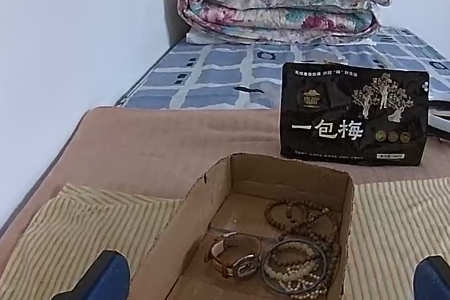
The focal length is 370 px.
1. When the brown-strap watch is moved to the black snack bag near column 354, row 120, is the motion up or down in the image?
up
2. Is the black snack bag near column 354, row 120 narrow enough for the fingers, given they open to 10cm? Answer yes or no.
no
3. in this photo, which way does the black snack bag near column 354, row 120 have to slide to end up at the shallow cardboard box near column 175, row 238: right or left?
left
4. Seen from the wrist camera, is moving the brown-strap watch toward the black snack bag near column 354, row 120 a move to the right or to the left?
right
